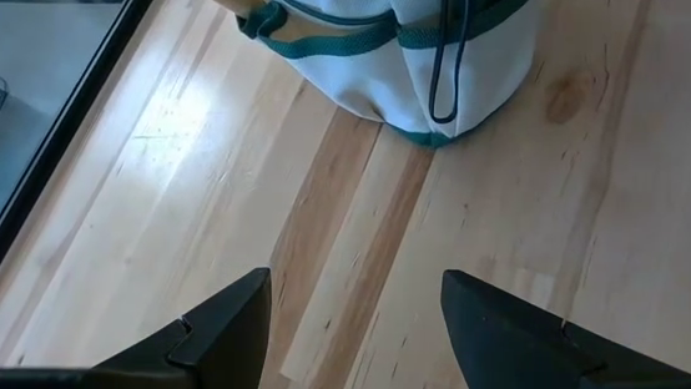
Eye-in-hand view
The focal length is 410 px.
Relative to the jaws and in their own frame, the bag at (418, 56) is 4 cm to the right, 6 cm up and 11 cm forward.
